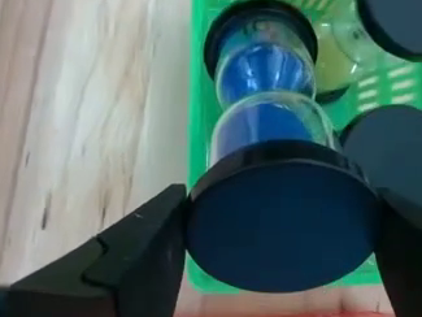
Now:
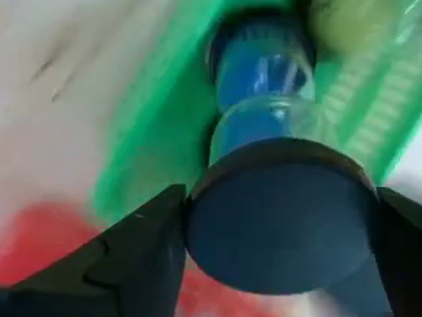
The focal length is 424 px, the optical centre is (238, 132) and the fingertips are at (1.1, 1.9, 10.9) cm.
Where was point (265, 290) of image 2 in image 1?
[272, 289]
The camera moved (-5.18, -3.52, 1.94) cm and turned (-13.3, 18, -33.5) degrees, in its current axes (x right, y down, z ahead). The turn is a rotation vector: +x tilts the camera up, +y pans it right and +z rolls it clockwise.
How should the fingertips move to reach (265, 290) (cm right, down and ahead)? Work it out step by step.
In image 1: (272, 289)
Lens distortion: small
With the camera's turn undone = (272, 289) rotated by (13.3, -18, 33.5) degrees = (80, 148)
Parallax in x = 80 - 265 = -185 px
Pixels from centre = 80 - 238 = -158 px
Depth = (focal length * move right - pixels from centre * move ahead) / parallax = (424 * (-5.18) - (-158) * 1.94) / (-185) = (-2196.32 - (-306.52)) / (-185) = -1889.8 / (-185) = 10.2 cm
Right of the camera = (x - centre x) * depth / focal length = (265 - 238) * 10.2 / 424 = 0.6 cm
Down from the camera = (y - centre y) * depth / focal length = (290 - 132) * 10.2 / 424 = 3.8 cm
Offset = (right, down, depth) - fingertips = (0.6, 3.8, 10.2) - (1.1, 1.9, 10.9) = (-0.5, 1.9, -0.7) cm
Between the fingers? maybe
